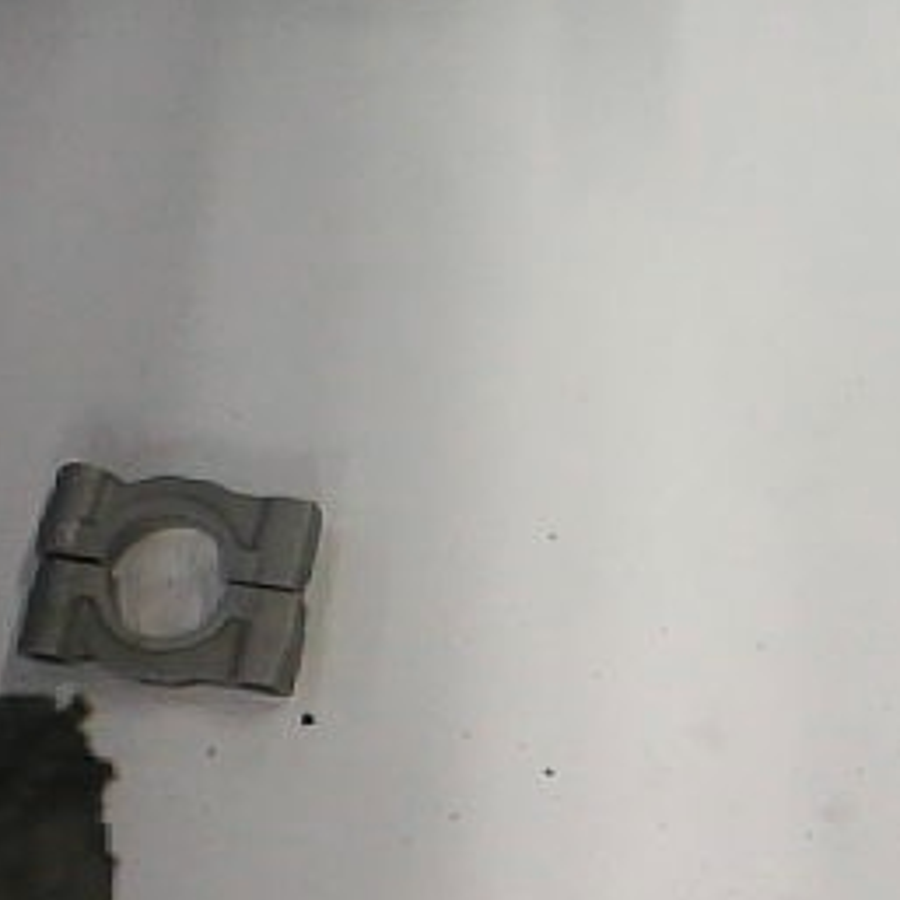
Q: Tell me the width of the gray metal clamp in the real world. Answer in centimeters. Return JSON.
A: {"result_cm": 5.2}
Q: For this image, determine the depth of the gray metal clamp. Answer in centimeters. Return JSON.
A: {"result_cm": 32.8}
